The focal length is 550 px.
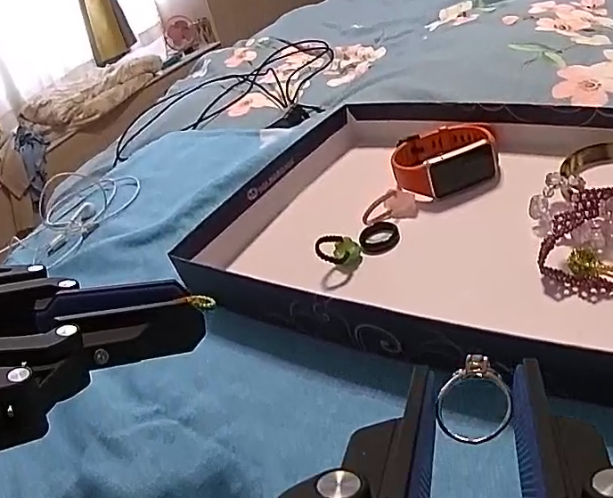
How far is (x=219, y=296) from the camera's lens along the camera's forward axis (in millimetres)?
296

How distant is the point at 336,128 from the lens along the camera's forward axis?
0.403 m

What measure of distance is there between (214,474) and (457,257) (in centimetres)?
15.7

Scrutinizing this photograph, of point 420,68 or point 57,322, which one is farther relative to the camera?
point 420,68

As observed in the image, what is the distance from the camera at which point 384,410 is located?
21.0cm

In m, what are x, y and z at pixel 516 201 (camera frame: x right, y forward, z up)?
(0.115, 0.287, 0.027)

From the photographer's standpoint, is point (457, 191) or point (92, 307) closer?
point (92, 307)

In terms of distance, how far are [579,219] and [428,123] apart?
0.534 ft

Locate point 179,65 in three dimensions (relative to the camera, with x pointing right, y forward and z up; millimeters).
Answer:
(-628, 2412, 827)

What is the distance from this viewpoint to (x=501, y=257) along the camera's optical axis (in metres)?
0.255

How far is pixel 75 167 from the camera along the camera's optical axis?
213.7 centimetres

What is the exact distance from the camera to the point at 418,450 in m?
0.087

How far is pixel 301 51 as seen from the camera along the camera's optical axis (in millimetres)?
1127

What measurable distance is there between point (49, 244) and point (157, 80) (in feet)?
6.716

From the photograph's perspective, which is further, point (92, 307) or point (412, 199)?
point (412, 199)

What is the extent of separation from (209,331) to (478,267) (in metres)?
0.145

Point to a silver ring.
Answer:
(472, 404)

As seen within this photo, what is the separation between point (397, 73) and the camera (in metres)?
0.654
